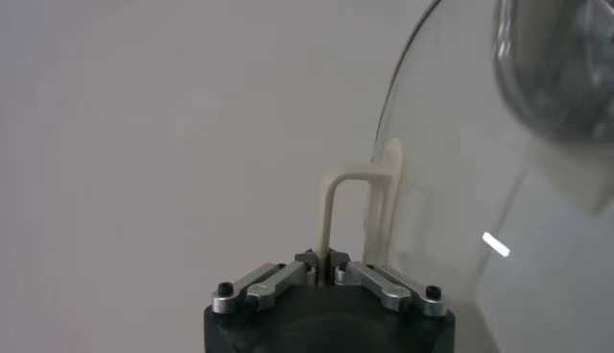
**Question:** What's the spatial distance between the spot at 98,58 and the spot at 261,71 in millimeters?
**Answer:** 281

**Question:** what depth is the spot at 144,322 at
Give it in millimeters.
**Answer:** 668

**Question:** From the spot at 107,52, how far is the spot at 248,258 in millimeters?
**Answer:** 443

